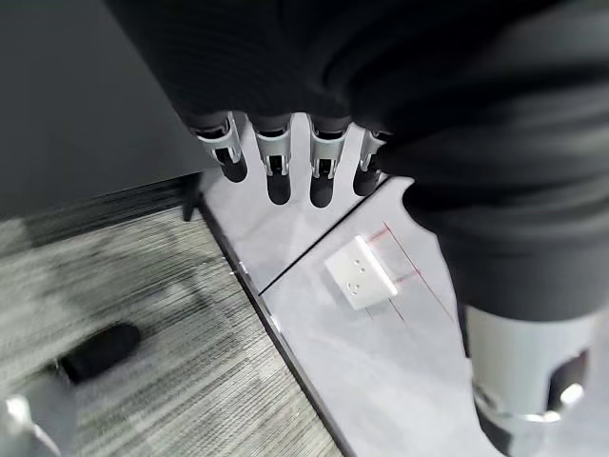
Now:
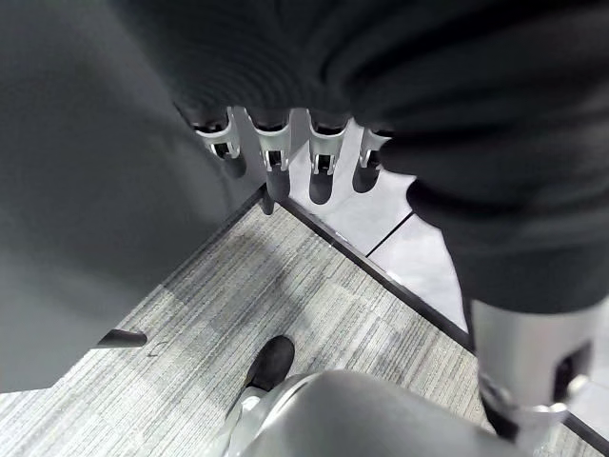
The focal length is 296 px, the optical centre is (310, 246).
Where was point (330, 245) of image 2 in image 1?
[232, 272]
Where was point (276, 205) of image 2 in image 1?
[196, 214]
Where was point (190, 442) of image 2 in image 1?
out of view
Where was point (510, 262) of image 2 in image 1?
on the gripper
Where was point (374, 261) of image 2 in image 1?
[264, 301]
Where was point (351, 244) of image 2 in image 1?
[250, 277]
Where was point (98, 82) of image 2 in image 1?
out of view
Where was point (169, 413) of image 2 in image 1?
out of view
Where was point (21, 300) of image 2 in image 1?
out of view
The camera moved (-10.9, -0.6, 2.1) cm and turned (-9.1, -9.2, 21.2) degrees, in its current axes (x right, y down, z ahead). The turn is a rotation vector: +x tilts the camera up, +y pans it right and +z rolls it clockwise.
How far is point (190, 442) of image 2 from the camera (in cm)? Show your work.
Same point in image 1: out of view, so can't triangulate
Depth by eye ≈ 54.2 cm
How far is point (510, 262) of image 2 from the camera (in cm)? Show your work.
Same point in image 1: it moves with the camera, so can't triangulate
Depth by eye ≈ 5.8 cm
